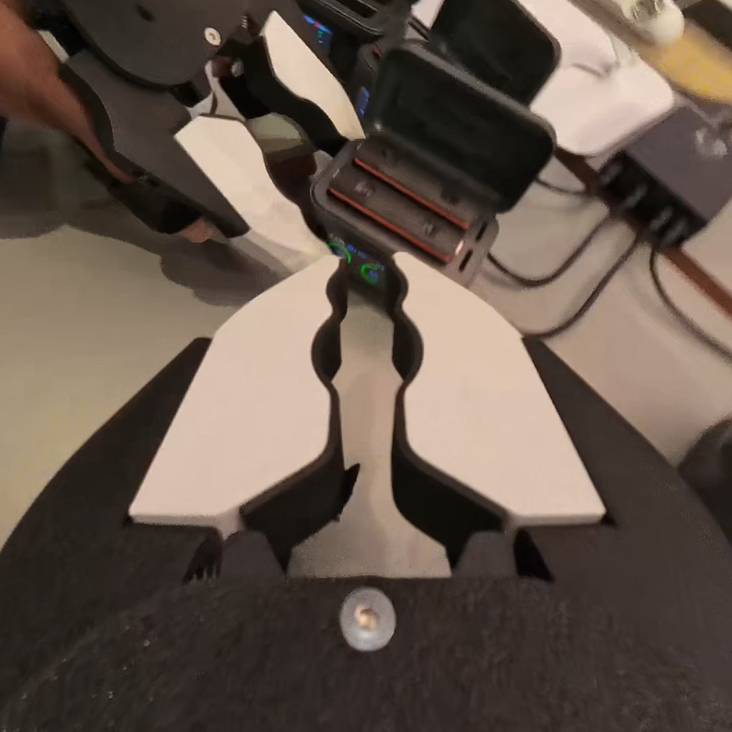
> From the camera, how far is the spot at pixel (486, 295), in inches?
9.5
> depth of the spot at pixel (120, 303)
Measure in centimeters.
19.5
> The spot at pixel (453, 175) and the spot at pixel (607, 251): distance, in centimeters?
13.6
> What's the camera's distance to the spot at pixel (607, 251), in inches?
10.8
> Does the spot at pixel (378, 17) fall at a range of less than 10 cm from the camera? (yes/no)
no
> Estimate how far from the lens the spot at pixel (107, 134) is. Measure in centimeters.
13.2
